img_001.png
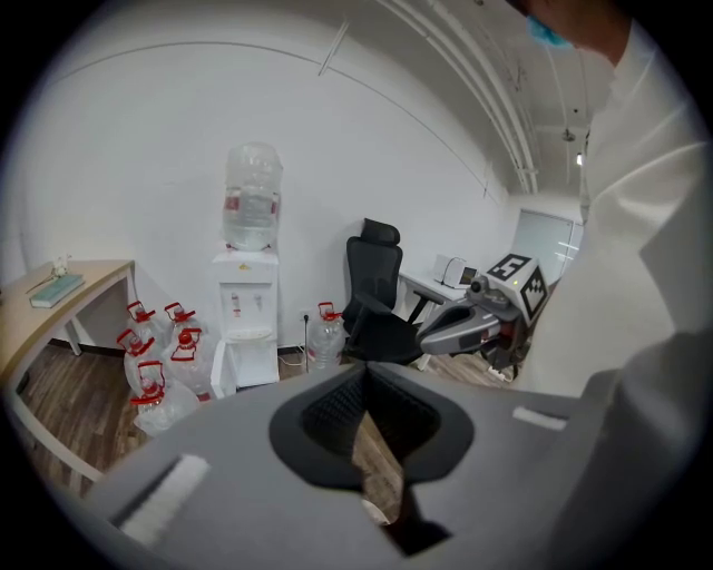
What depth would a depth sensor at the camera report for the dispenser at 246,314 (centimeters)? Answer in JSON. {"estimate_cm": 75.6}
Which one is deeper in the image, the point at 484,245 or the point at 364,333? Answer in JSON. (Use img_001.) {"estimate": "point at 484,245"}
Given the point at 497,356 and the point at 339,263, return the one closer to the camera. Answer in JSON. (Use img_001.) {"estimate": "point at 497,356"}
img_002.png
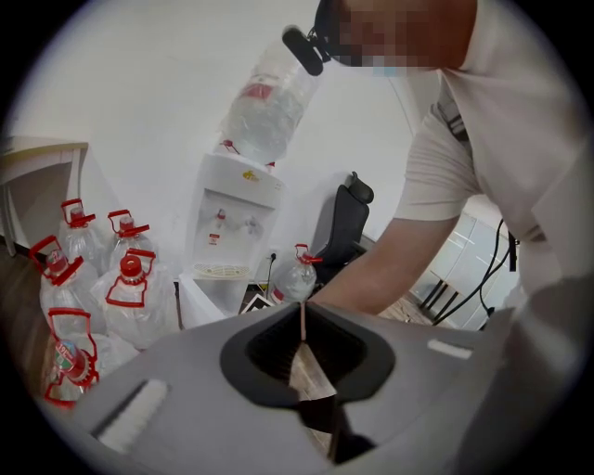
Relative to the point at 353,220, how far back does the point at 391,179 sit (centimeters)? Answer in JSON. {"estimate_cm": 31.0}
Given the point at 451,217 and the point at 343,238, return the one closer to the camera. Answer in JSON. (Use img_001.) {"estimate": "point at 343,238"}
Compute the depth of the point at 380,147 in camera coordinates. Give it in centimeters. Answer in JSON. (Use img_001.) {"estimate_cm": 106.5}
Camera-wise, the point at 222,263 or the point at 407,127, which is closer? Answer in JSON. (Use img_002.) {"estimate": "point at 222,263"}
